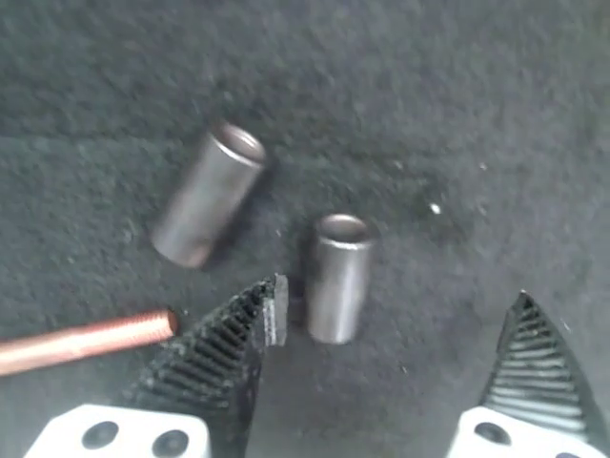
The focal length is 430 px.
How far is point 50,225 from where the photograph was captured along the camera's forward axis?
12.3 cm

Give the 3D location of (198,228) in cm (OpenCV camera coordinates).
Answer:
(-3.4, 0.0, 12.5)

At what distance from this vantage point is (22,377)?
154 millimetres

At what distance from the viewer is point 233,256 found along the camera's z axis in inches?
5.12

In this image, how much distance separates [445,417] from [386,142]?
11.8 centimetres

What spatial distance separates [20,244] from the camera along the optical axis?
0.13 m

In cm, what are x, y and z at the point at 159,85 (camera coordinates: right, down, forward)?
(-3.8, -3.5, 10.5)

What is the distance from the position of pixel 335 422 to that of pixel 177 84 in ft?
0.45

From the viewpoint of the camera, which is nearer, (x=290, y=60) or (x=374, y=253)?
(x=290, y=60)

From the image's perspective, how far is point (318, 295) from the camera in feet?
0.44

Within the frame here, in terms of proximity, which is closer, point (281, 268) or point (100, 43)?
point (100, 43)

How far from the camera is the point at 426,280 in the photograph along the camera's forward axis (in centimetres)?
13.7

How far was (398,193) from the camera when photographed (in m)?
0.12

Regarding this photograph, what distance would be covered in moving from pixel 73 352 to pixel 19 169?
0.06m

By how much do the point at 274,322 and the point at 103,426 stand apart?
0.180ft

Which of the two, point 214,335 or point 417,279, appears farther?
point 417,279

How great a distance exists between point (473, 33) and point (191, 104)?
0.230 ft

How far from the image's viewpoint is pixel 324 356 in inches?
5.99

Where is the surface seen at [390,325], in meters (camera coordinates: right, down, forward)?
(0.025, 0.033, 0.146)

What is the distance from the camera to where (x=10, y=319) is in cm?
14.0
